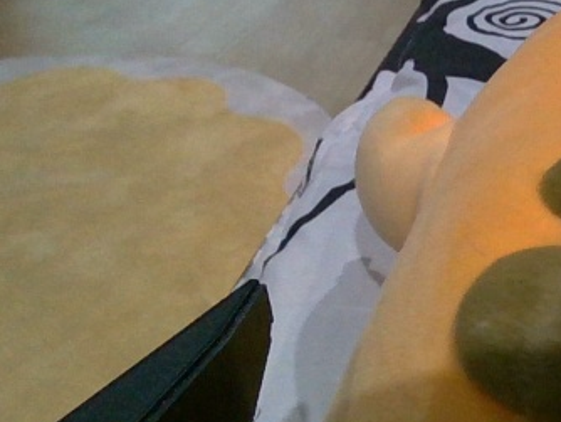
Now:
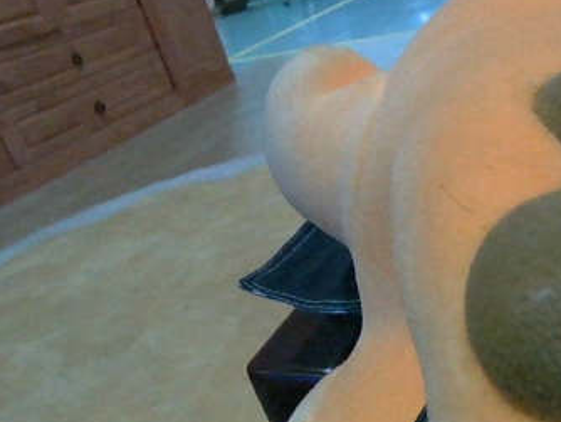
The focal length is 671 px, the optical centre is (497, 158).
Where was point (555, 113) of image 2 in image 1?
moved
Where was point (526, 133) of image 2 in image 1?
moved
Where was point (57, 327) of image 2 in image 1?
out of view
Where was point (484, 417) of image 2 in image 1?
moved
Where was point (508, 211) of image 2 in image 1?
moved
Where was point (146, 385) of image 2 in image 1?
out of view
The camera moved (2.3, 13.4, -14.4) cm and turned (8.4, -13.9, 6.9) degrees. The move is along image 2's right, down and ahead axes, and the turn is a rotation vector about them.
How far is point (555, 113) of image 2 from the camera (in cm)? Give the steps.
Match in image 1: it moved, so can't triangulate
Estimated depth ≈ 7.0 cm
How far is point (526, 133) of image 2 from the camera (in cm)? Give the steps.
Match in image 1: it moved, so can't triangulate
Estimated depth ≈ 7.0 cm
